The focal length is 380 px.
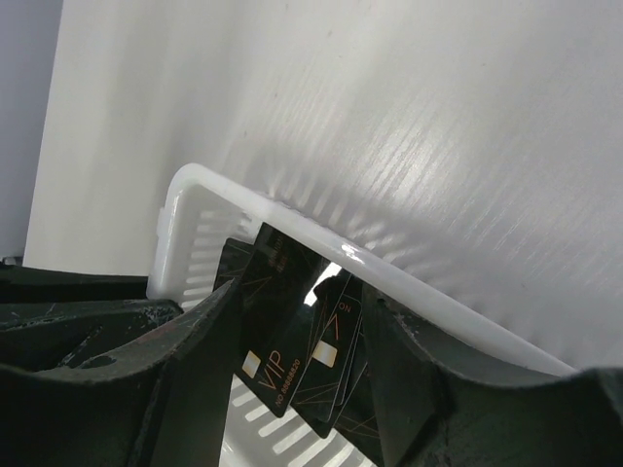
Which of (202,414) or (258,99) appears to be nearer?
(202,414)

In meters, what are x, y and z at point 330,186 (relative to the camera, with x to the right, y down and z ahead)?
(0.008, -0.021, 0.161)

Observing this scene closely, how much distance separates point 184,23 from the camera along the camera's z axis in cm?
22.2

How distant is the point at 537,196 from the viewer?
0.112 meters

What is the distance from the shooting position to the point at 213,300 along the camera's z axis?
0.386 feet

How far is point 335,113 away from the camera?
0.157 metres

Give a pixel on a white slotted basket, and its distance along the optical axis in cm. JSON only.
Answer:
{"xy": [304, 230], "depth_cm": 12.9}

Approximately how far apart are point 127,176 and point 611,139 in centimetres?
28.3

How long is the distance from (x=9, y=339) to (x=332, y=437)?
0.138 meters

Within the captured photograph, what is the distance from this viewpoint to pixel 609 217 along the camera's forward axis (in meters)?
0.101

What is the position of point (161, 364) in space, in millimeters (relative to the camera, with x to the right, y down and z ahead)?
(-28, 24, 71)

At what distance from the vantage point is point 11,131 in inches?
17.54

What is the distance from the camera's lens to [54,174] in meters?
0.387

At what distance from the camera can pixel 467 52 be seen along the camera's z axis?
0.400ft

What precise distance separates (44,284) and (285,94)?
0.464 feet

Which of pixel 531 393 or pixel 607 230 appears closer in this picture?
pixel 531 393

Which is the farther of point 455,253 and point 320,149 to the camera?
point 320,149

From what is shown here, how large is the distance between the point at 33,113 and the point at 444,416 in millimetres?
549
